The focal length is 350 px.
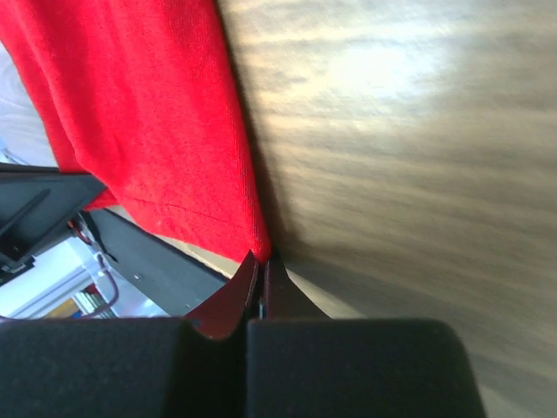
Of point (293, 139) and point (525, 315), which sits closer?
point (525, 315)

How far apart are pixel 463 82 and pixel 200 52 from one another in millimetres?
73

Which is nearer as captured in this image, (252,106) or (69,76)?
(252,106)

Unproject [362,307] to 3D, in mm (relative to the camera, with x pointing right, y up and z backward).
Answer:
(30, -35, -126)

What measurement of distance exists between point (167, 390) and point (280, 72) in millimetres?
80

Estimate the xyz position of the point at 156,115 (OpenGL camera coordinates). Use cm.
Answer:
(-4.9, 3.8, -14.0)

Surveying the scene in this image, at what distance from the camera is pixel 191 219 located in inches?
6.69

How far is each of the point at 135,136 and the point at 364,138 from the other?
12.1cm

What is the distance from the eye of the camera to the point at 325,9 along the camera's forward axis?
0.074m

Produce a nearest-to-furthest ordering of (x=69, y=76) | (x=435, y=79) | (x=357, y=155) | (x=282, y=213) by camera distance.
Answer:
(x=435, y=79), (x=357, y=155), (x=282, y=213), (x=69, y=76)

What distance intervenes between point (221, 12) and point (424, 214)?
7.5cm

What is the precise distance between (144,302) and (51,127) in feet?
0.936

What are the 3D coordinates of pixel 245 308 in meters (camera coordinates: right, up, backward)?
(-0.008, -0.024, -0.085)

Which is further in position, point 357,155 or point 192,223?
point 192,223

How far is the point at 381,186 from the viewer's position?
9.0cm

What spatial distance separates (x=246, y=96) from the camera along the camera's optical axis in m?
0.106

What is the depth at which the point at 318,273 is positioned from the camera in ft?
0.437

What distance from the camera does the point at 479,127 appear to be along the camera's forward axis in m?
0.066

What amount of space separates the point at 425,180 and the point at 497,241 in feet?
0.067

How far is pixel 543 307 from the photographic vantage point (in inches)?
3.04

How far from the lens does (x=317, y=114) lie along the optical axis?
9.1 centimetres

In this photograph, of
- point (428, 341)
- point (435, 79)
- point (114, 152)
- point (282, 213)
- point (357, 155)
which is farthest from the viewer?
point (114, 152)

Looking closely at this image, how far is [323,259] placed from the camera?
0.126 m
